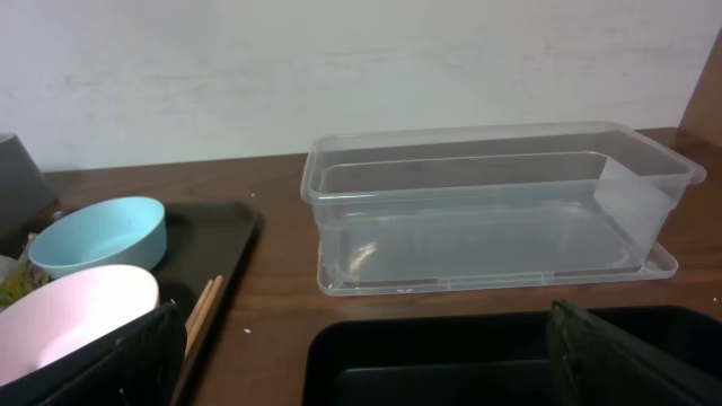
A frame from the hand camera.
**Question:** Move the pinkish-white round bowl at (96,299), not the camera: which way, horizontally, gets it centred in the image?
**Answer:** right

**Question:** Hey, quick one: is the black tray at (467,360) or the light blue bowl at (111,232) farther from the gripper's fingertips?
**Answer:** the light blue bowl

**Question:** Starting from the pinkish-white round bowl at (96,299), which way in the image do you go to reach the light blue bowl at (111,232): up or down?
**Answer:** up

